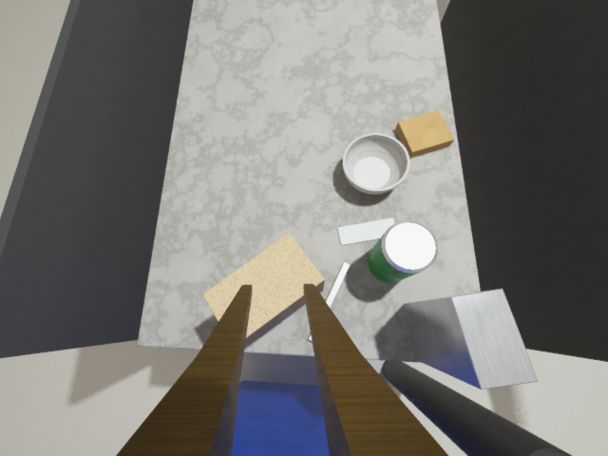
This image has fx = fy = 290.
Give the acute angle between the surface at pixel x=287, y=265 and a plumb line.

90°

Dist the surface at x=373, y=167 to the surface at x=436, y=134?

117 mm

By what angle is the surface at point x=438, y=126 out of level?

0°

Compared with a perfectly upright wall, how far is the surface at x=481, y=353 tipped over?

90°

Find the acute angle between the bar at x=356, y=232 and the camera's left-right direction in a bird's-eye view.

10°

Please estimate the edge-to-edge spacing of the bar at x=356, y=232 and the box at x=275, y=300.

71 mm

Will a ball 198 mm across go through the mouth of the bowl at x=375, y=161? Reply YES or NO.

NO

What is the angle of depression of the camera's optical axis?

73°

